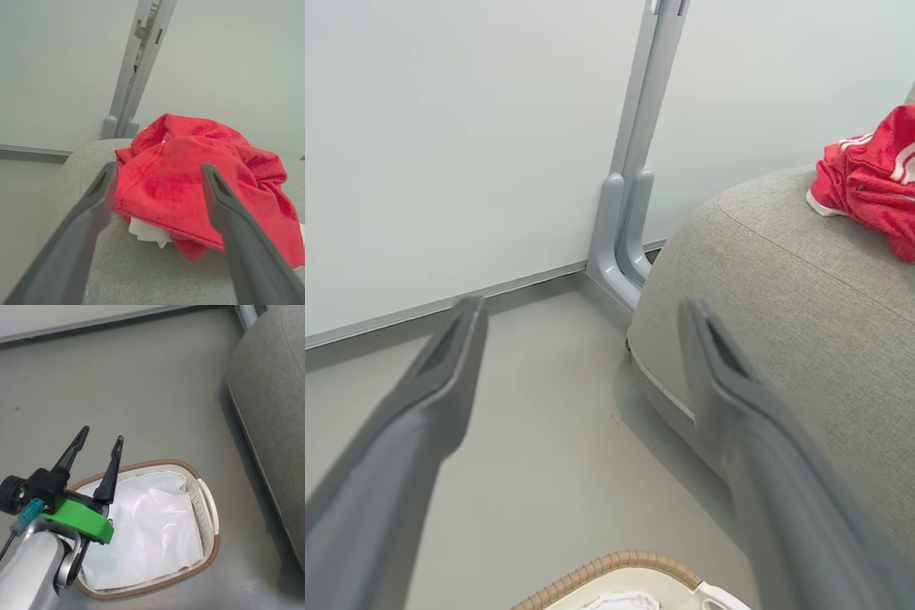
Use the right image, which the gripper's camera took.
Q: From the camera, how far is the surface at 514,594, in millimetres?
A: Estimated at 430 millimetres.
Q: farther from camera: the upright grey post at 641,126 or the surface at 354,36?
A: The upright grey post at 641,126 is the more distant one.
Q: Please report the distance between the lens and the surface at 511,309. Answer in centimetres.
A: It's roughly 72.6 centimetres from the lens.
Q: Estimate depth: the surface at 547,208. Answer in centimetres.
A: 64.7 centimetres.
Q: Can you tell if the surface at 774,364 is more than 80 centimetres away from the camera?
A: Nope
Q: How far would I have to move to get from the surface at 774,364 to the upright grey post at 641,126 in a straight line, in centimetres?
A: 40.9 centimetres
